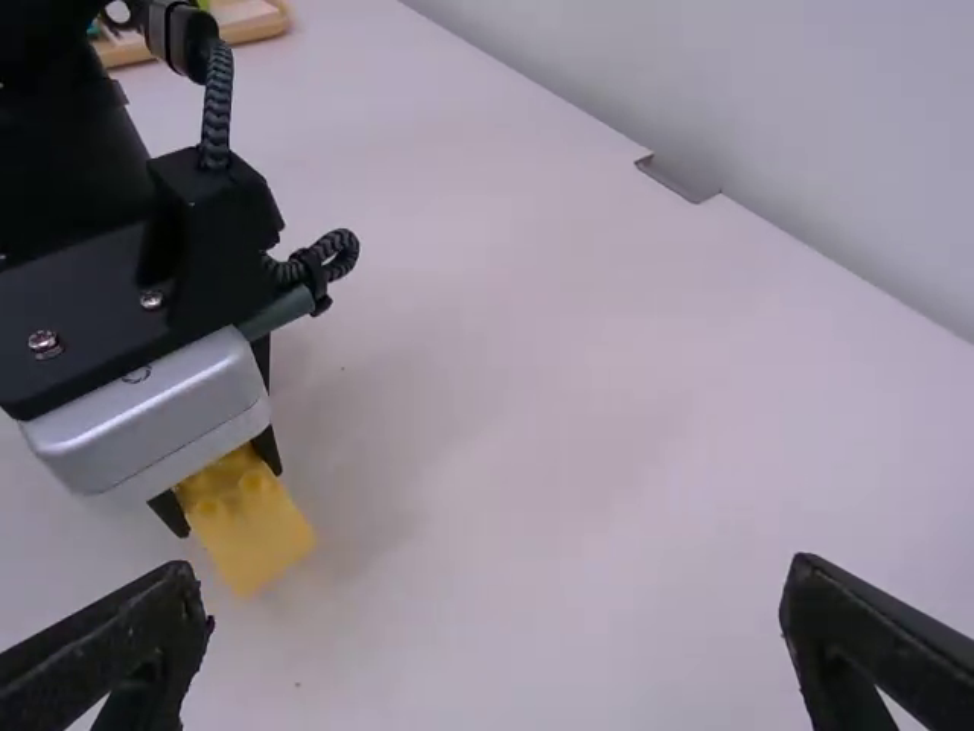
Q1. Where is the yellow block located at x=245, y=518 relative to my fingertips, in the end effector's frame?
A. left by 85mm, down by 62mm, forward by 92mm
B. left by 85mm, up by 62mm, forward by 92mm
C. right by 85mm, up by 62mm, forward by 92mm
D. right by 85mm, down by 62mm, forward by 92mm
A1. A. left by 85mm, down by 62mm, forward by 92mm

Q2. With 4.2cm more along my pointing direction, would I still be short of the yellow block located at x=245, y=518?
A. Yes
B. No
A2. A. Yes

